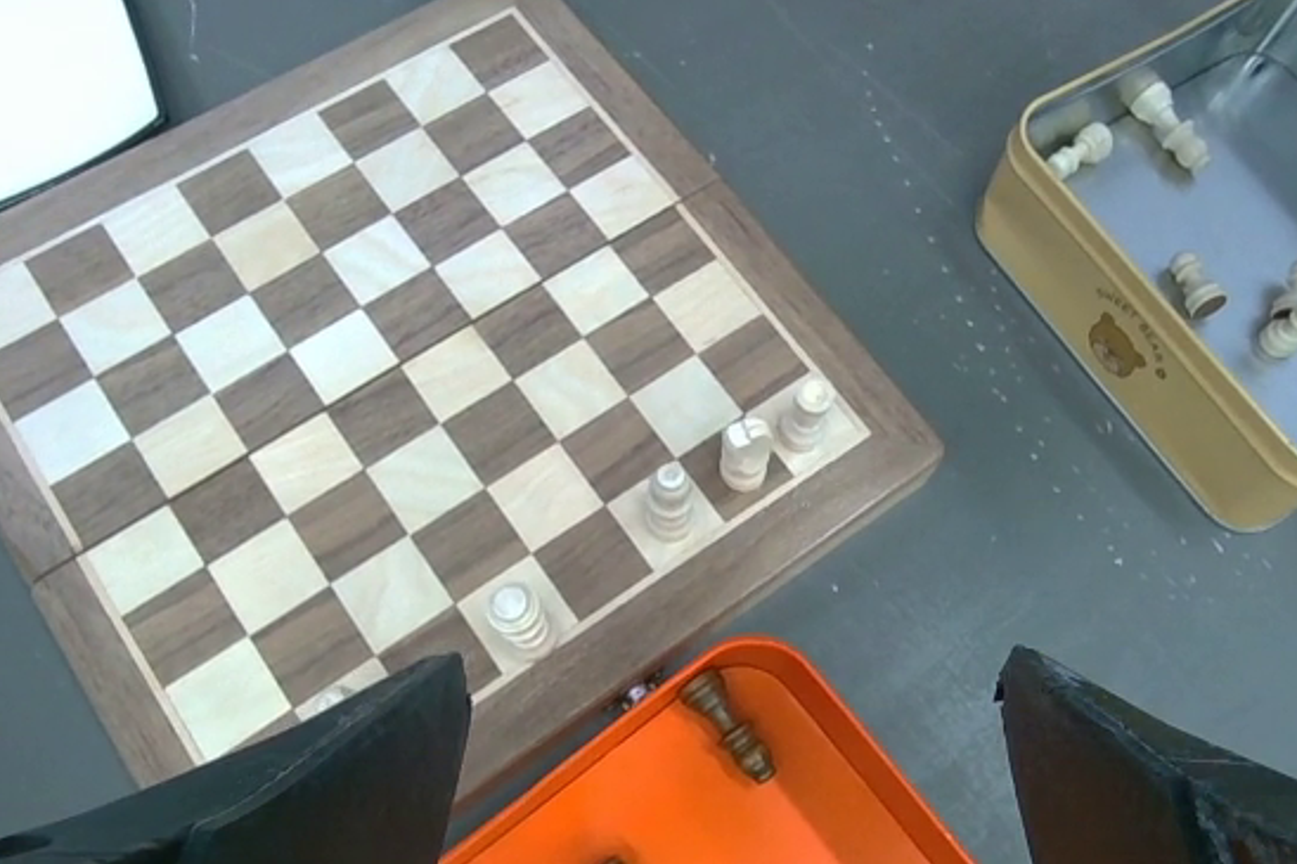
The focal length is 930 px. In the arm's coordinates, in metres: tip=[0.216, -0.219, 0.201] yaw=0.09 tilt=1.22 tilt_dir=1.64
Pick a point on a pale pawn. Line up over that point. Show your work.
Pale pawn: at (746, 439)
Spot straight below the gripper: (706, 793)
Offset right in the picture: about 0.010 m
Offset up in the picture: about 0.104 m
Picture right, in the arm's axes = (cos(yaw), sin(yaw)) = (cos(0.09), sin(0.09)) = (0.996, 0.090)
Picture up, in the arm's axes = (-sin(yaw), cos(yaw)) = (-0.090, 0.996)
Move = offset right * picture right + offset up * picture up = 0.010 * (0.996, 0.090) + 0.104 * (-0.090, 0.996) = (0.001, 0.104) m
Goal = tip + move = (0.216, -0.219) + (0.001, 0.104) = (0.217, -0.115) m
Length of the move = sqrt(0.001^2 + 0.104^2) = 0.104 m
Lined up before the move (within 0.02 m)? 0.104 >= 0.02, so no
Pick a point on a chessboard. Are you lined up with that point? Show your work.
Chessboard: at (351, 360)
Spot straight below the gripper: (706, 793)
Offset right in the picture: about -0.132 m
Offset up in the picture: about 0.148 m
Picture right, in the arm's axes = (cos(yaw), sin(yaw)) = (cos(0.09), sin(0.09)) = (0.996, 0.090)
Picture up, in the arm's axes = (-sin(yaw), cos(yaw)) = (-0.090, 0.996)
Move = offset right * picture right + offset up * picture up = -0.132 * (0.996, 0.090) + 0.148 * (-0.090, 0.996) = (-0.145, 0.136) m
Goal = tip + move = (0.216, -0.219) + (-0.145, 0.136) = (0.071, -0.083) m
Length of the move = sqrt((-0.145)^2 + 0.136^2) = 0.199 m
Lined up (within 0.02 m)? 0.199 >= 0.02, so no
